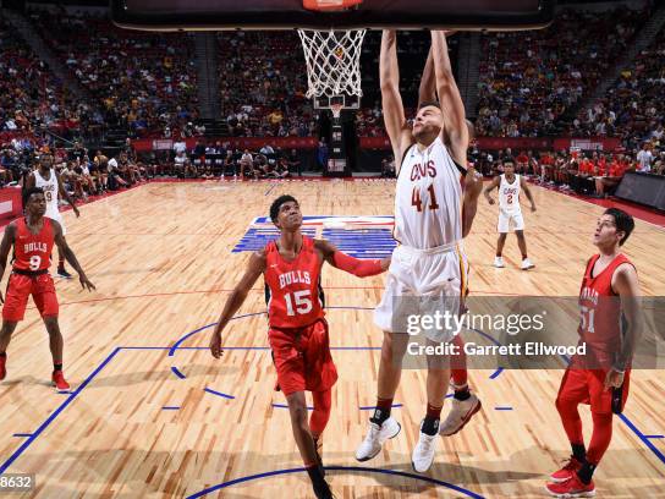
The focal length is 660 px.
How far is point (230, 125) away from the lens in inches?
1022

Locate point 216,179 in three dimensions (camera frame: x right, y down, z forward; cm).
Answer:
(-427, -260, 2423)

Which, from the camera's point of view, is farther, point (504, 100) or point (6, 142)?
point (504, 100)

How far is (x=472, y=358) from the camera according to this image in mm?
6140

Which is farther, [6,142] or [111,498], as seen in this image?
[6,142]

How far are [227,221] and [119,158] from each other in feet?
32.5

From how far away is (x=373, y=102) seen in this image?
2776 cm

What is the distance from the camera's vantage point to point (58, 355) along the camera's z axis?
533 cm

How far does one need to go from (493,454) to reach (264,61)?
26.8m

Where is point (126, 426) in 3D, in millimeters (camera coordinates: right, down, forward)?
(-1483, 1272, 4710)

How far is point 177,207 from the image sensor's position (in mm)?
16754

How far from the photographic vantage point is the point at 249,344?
6522 mm

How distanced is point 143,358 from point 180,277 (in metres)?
3.38

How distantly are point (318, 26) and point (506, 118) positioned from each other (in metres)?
24.2

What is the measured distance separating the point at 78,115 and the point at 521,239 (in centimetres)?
2018

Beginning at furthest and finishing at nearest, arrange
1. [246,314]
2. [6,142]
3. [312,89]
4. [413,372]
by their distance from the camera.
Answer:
[6,142]
[312,89]
[246,314]
[413,372]

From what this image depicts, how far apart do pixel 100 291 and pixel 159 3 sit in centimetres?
555

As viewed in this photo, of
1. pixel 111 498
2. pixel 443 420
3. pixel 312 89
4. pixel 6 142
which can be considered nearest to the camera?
pixel 111 498

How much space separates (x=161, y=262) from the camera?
1041 centimetres

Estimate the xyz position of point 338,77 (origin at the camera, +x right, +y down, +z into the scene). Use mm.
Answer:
(76, -2387, 9126)

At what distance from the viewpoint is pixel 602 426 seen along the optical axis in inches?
145

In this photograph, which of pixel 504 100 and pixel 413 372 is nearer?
pixel 413 372

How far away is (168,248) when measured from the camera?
1146cm
